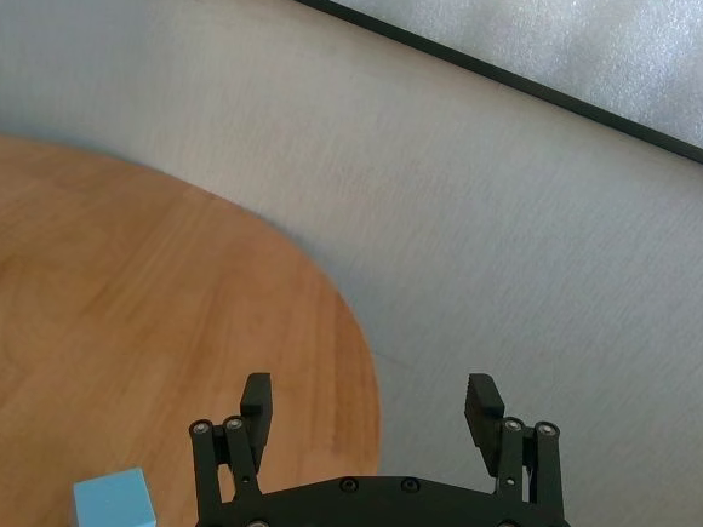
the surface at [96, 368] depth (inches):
12.1
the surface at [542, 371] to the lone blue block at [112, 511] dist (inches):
19.9
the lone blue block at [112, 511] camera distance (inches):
8.2
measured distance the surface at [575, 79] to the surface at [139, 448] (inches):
17.9
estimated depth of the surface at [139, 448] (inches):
10.6
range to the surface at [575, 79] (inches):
17.1
